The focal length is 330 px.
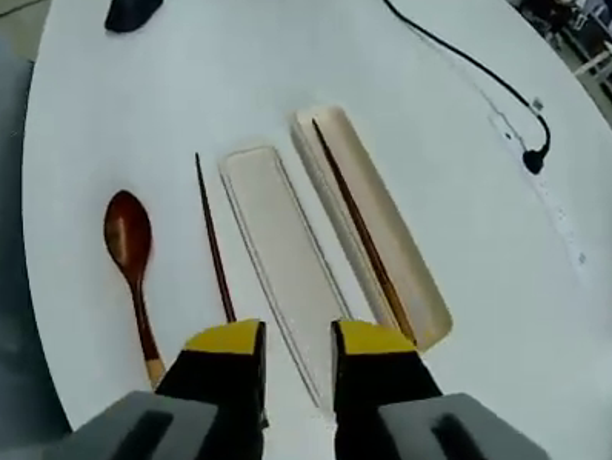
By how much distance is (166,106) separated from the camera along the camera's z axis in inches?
11.37

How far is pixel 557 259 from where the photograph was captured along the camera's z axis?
1.139ft

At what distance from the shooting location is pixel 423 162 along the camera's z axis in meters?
0.34

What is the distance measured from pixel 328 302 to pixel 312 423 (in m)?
0.10

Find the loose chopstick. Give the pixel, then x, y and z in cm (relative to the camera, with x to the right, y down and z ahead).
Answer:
[216,260], at (-7.0, 2.5, 25.0)

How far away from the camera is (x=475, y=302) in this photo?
29.4cm

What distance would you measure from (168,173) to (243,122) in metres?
0.09

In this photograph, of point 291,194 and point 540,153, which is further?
point 540,153

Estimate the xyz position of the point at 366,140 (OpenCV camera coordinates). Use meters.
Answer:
(0.065, -0.093, 0.331)

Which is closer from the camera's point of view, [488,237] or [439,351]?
[439,351]

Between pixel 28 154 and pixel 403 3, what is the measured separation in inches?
25.35

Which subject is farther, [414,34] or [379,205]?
[414,34]

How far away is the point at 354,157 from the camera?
0.30 metres

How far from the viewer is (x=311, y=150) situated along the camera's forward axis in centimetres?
30.2

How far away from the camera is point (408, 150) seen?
0.34m

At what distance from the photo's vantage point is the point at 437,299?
10.29 inches

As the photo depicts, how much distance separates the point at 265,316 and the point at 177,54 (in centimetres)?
30.1

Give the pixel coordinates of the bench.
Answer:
(245, 48)

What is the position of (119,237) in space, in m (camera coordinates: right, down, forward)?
(-0.142, 0.011, 0.221)
